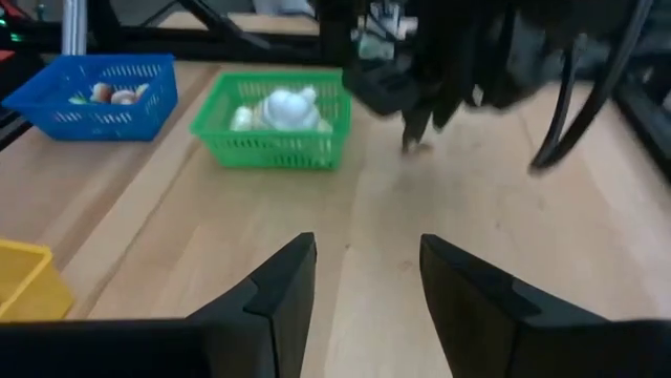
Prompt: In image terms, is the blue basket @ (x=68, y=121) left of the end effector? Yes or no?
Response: Yes.

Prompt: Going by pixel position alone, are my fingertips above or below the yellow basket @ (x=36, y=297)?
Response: Above.

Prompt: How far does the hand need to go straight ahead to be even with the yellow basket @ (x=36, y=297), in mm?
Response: 89

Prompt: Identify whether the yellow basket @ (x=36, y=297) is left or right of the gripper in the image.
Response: left

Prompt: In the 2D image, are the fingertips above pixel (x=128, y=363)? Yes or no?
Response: Yes.

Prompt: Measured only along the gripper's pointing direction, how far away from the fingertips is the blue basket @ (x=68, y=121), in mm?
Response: 284

